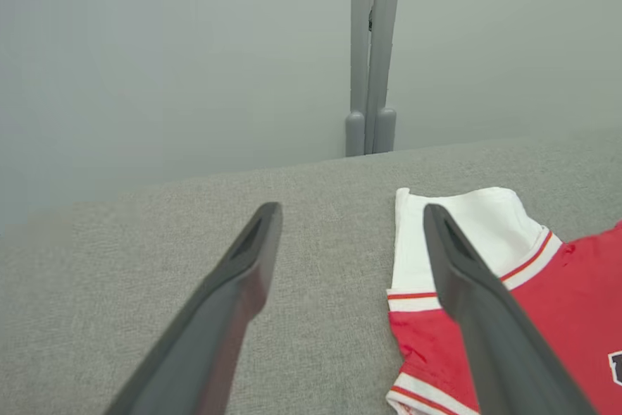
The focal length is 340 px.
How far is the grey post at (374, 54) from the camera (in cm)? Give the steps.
True size ≈ 7.4 cm
Edges: (351, 54), (391, 55)
Size in the image = sqrt((391 - 351)^2 + (55 - 54)^2) = 40 px
Distance = focal length * true size / size in the image = 340 * 7.4 / 40 = 62.9 cm
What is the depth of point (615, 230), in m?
0.297
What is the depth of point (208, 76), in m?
0.574
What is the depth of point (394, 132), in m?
0.757
